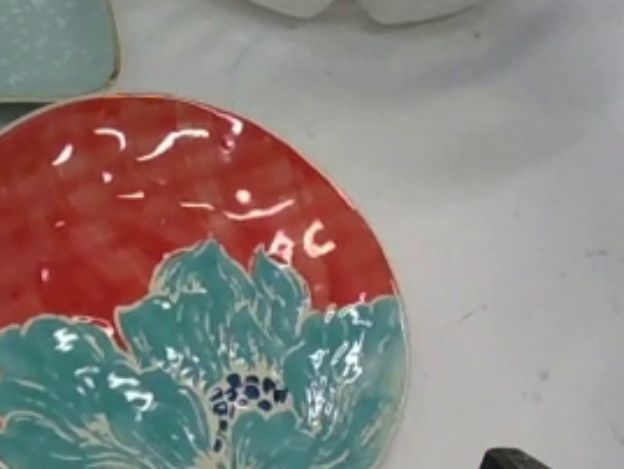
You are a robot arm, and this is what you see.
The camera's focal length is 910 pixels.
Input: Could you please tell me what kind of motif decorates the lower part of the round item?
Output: A large flower
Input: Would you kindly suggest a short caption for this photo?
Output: Colourful glazed dishware on a pale surface
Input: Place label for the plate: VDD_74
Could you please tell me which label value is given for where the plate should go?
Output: VDD_74
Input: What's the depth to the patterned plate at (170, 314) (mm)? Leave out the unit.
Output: 401
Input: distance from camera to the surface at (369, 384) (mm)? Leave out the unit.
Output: 414
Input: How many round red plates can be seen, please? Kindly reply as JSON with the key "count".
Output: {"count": 1}
